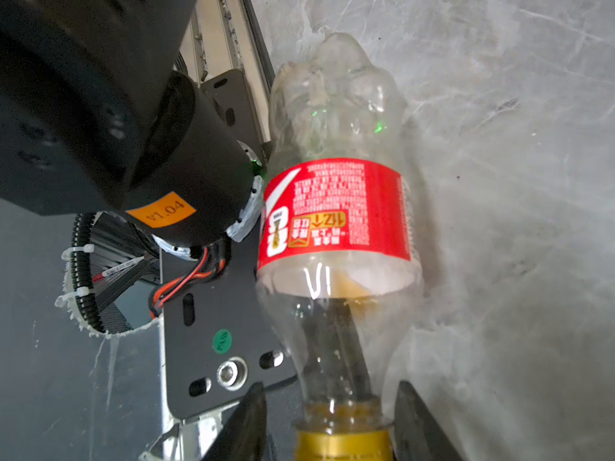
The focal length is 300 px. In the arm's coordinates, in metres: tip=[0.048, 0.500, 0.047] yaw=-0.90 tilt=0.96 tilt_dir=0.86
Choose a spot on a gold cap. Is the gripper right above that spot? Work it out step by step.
Gold cap: pixel (344, 456)
Going straight down, the gripper lands at: (323, 398)
Gap right in the picture ≈ 0.011 m
Gap up in the picture ≈ -0.011 m
Picture right, in the arm's axes = (cos(yaw), sin(yaw)) = (cos(-0.90), sin(-0.90)) = (0.622, -0.783)
Picture up, in the arm's axes = (-sin(yaw), cos(yaw)) = (0.783, 0.622)
Move = gap right · picture right + gap up · picture up = 0.011 · (0.622, -0.783) + (-0.011) · (0.783, 0.622) = (-0.002, -0.015) m
New position = tip + move = (0.048, 0.500) + (-0.002, -0.015) = (0.046, 0.485) m
Length of the move = √((-0.002)² + (-0.015)²) = 0.015 m
Lined up (within 0.02 m)? 0.015 < 0.02, so yes
